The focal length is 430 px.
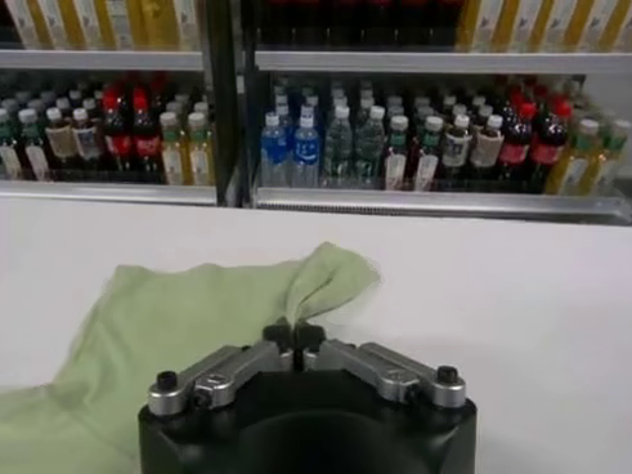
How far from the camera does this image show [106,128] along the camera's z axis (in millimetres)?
1003

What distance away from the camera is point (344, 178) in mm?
1071

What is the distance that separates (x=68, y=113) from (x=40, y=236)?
3.027ft

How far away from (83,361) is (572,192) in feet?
3.791

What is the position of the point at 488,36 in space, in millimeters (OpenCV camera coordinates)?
(353, -413, 911)

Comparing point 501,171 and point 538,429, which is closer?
point 538,429

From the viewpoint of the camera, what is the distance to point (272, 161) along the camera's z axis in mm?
1039

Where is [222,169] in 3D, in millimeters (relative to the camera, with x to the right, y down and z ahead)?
(-219, -156, 976)

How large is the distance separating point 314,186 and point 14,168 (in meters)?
0.786

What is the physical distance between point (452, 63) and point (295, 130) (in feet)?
1.216

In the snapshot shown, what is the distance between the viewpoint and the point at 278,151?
1029 mm

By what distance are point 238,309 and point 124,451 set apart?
0.298 ft

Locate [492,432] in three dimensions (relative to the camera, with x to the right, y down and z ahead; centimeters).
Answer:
(7.7, 8.6, 19.2)

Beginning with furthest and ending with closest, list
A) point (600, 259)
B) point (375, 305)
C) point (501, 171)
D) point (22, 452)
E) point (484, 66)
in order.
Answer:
point (501, 171)
point (484, 66)
point (600, 259)
point (375, 305)
point (22, 452)

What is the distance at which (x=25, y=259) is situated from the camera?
258mm

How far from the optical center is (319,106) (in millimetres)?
1109

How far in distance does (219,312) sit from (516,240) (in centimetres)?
20.4

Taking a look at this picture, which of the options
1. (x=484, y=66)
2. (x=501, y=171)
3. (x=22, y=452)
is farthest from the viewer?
(x=501, y=171)

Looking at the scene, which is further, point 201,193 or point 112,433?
point 201,193

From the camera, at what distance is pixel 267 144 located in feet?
3.351

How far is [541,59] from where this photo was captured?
3.005ft

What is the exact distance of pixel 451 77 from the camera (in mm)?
1169

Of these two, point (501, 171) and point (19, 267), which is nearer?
point (19, 267)
